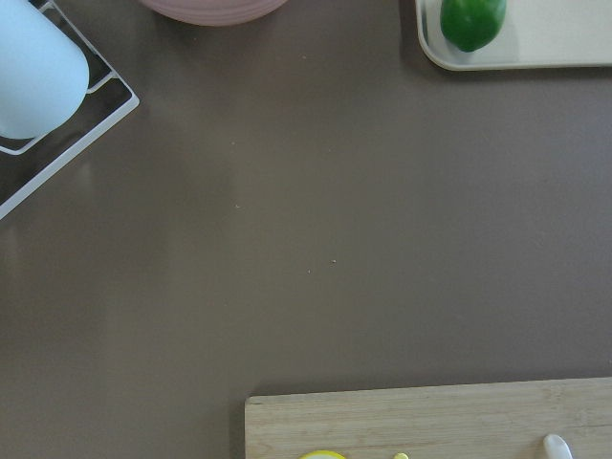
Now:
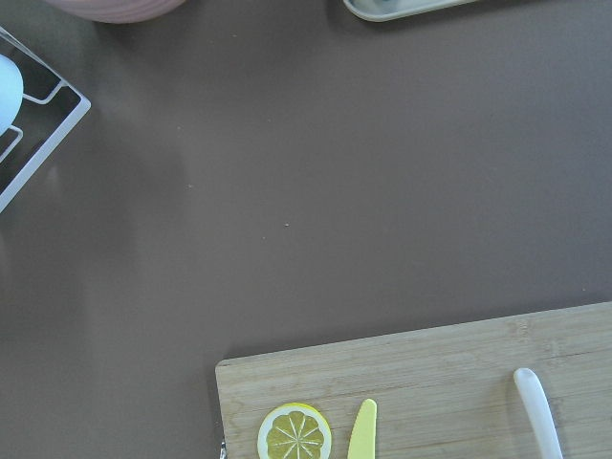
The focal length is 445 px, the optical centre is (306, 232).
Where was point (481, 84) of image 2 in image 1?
[539, 149]
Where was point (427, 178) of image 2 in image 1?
[479, 233]
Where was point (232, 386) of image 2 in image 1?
[261, 427]
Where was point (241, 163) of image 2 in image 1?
[294, 191]
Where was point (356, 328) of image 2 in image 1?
[392, 376]
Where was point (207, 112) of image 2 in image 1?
[266, 131]
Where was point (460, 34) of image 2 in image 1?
[525, 97]
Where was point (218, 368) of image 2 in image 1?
[248, 406]
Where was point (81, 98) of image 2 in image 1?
[132, 95]
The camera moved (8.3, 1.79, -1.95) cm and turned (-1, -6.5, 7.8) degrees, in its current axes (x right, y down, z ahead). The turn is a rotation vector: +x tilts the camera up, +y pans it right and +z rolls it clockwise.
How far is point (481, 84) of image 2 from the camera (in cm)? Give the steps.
Match in image 1: (539, 149)
Lens distortion: small
Corrected for the turn = (539, 149) rotated by (1, 6.5, -7.8) degrees = (593, 98)
Parallax in x = 593 - 481 = 112 px
Pixels from centre = 593 - 306 = 287 px
Depth = (focal length * move right - pixels from centre * move ahead) / parallax = (445 * 8.3 - 287 * (-1.95)) / 112 = (3693.5 - (-559.65)) / 112 = 4253.15 / 112 = 38.0 cm
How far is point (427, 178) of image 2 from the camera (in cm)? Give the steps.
Match in image 1: (479, 233)
Lens distortion: small
Corrected for the turn = (479, 233) rotated by (1, 6.5, -7.8) degrees = (538, 197)
Parallax in x = 538 - 427 = 111 px
Pixels from centre = 538 - 306 = 232 px
Depth = (focal length * move right - pixels from centre * move ahead) / parallax = (445 * 8.3 - 232 * (-1.95)) / 111 = (3693.5 - (-452.4)) / 111 = 4145.9 / 111 = 37.4 cm
